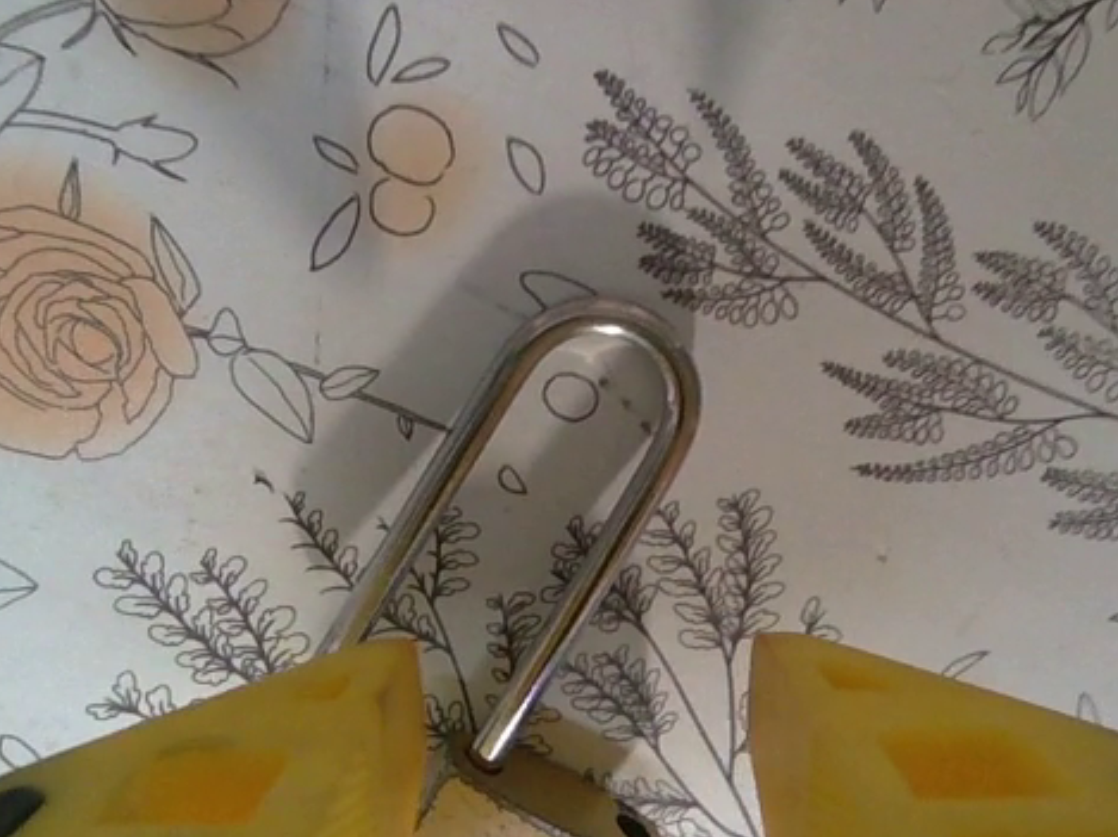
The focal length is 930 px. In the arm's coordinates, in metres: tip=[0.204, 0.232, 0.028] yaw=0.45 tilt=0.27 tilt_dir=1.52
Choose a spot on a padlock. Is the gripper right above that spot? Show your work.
Padlock: pixel (523, 835)
Where the gripper would land: (569, 609)
Offset right in the image ≈ -0.007 m
Offset up in the image ≈ -0.028 m
Image right, in the arm's axes = (cos(yaw), sin(yaw)) = (cos(0.45), sin(0.45)) = (0.900, 0.435)
Image up, in the arm's axes = (-sin(yaw), cos(yaw)) = (-0.435, 0.900)
Move = offset right · image right + offset up · image up = -0.007 · (0.900, 0.435) + (-0.028) · (-0.435, 0.900) = (0.006, -0.028) m
Target = tip + move = (0.204, 0.232) + (0.006, -0.028) = (0.210, 0.204) m
Distance to move = √(0.006² + (-0.028)²) = 0.029 m
Lined up (within 0.02 m)? 0.029 ≥ 0.02, so no
